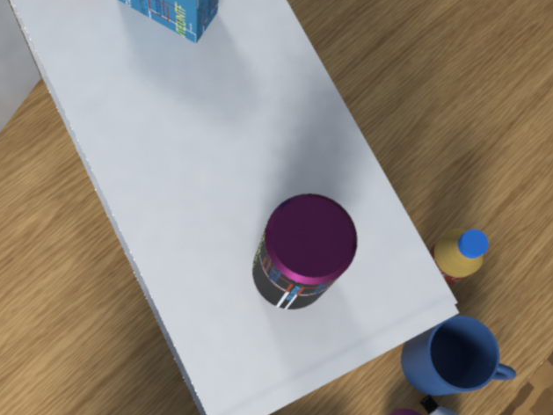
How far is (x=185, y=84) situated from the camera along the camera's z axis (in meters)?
0.67

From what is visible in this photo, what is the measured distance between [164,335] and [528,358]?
0.45 m

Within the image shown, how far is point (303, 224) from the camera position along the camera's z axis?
516 millimetres

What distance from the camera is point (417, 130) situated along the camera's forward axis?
3.251ft

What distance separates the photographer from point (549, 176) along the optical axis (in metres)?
0.99

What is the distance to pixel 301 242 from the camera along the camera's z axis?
512 millimetres

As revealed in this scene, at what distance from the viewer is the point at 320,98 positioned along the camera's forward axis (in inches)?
26.79

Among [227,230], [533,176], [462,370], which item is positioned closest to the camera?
[227,230]

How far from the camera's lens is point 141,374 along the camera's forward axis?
0.86 m

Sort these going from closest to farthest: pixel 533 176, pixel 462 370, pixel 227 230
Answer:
1. pixel 227 230
2. pixel 462 370
3. pixel 533 176

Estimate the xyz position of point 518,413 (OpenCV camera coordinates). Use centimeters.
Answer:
(54.9, 46.8, 167.3)

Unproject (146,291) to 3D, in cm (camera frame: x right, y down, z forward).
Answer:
(-15.4, 10.0, 87.4)

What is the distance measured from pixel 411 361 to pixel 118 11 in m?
0.50

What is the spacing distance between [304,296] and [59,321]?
0.42 meters

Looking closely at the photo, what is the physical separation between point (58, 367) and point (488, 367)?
0.49 meters

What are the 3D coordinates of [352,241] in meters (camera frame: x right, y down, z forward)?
(0.054, 0.024, 0.517)

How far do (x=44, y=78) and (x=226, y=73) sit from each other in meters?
0.36

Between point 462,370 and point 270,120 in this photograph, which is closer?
point 270,120

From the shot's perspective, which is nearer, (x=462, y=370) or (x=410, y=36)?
(x=462, y=370)

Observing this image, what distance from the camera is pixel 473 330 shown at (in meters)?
0.84

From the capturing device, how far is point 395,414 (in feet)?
2.76

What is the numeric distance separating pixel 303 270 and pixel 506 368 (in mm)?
413
